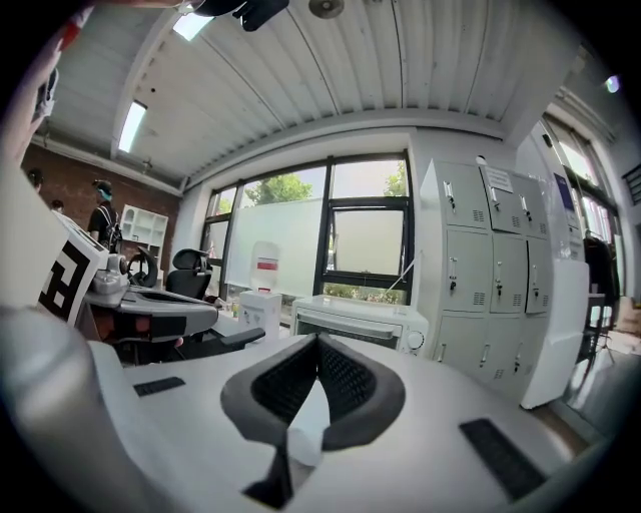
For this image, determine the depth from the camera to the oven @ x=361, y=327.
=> roughly 38 cm
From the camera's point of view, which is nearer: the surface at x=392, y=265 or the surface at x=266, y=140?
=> the surface at x=392, y=265
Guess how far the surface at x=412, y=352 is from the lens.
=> roughly 34 cm
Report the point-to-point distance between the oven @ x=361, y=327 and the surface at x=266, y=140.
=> roughly 237 cm
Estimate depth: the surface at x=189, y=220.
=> roughly 239 cm
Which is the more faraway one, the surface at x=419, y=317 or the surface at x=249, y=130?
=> the surface at x=249, y=130
